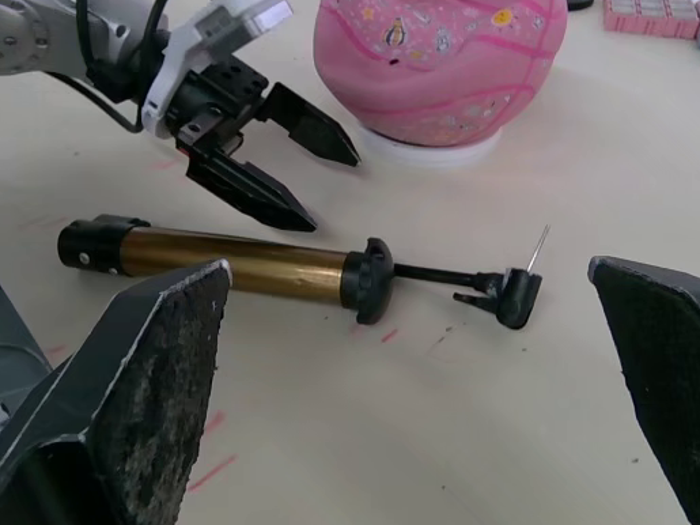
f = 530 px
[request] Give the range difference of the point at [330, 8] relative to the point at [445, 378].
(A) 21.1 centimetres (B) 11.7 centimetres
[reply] (B)
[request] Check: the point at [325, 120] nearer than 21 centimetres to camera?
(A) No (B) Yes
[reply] (A)
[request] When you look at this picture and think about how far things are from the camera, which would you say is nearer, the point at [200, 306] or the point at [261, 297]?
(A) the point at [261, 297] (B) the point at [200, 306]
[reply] (B)
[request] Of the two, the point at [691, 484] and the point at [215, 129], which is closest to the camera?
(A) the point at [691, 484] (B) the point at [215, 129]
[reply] (A)
